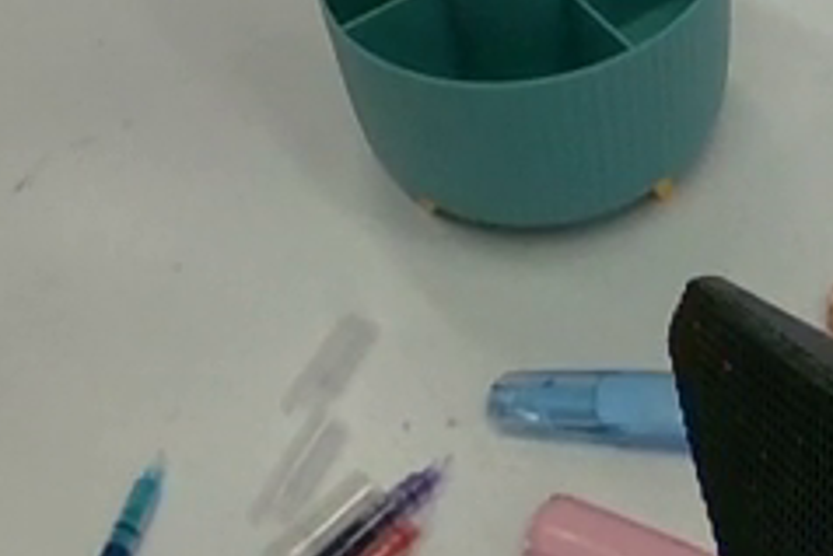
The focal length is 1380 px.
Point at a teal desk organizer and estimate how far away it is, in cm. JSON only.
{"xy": [481, 113], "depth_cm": 46.4}
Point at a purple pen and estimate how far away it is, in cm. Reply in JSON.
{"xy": [411, 494], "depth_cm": 45.8}
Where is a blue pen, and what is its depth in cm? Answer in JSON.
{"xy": [138, 512], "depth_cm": 47.8}
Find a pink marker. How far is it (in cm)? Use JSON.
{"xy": [589, 550], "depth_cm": 42.0}
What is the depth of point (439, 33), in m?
0.506
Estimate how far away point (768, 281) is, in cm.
48.6
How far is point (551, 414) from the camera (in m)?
0.459
